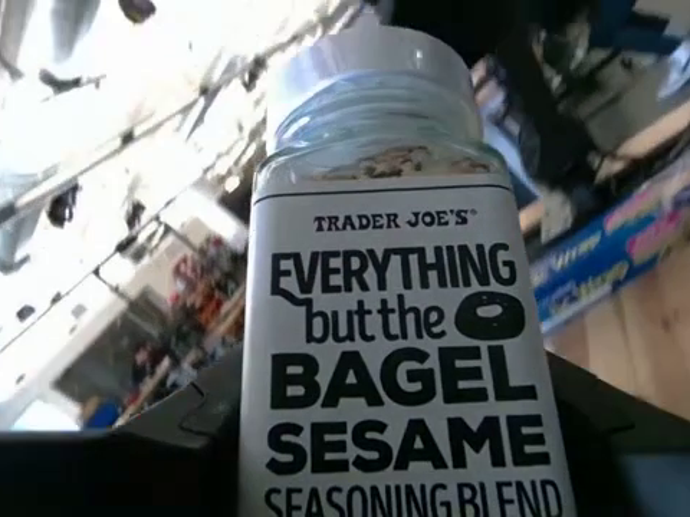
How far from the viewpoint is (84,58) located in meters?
3.222

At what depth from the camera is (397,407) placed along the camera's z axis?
0.208 ft

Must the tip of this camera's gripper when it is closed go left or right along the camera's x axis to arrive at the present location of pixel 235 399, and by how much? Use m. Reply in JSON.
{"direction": "left", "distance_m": 0.025}

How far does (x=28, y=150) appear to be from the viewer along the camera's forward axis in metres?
3.337

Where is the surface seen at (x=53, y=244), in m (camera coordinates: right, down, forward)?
(-2.472, -0.116, 3.894)

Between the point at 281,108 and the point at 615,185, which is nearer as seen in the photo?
the point at 281,108

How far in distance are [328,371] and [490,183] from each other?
0.134 feet

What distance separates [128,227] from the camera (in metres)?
4.353

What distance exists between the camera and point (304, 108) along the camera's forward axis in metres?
0.089

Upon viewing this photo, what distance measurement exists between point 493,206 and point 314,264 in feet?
0.101

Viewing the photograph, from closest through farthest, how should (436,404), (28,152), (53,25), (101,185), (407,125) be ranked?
(436,404)
(407,125)
(53,25)
(28,152)
(101,185)

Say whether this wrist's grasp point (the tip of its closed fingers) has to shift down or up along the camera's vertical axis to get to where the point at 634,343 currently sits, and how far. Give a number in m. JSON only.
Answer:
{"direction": "down", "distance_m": 0.064}

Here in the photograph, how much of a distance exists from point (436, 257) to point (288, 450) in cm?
3.5

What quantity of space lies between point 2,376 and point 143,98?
8.500 feet

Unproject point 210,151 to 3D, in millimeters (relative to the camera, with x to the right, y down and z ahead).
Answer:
(-1334, -1061, 4602)

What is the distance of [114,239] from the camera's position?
4.294 m

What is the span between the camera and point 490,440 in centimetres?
6.1

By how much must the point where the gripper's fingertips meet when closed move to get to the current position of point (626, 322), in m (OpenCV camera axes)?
(0.286, 0.047, 0.378)

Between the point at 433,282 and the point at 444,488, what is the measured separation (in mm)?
28

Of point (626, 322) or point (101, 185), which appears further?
point (101, 185)

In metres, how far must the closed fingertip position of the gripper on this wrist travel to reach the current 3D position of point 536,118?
0.516

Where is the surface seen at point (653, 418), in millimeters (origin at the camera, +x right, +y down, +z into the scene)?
(41, 21, 62)

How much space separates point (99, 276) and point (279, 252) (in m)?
4.569

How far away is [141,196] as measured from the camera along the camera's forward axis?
4357 millimetres

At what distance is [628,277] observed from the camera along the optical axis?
0.517m

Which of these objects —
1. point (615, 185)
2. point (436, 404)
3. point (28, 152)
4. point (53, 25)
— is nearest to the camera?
point (436, 404)

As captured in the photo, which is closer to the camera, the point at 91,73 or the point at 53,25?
the point at 53,25
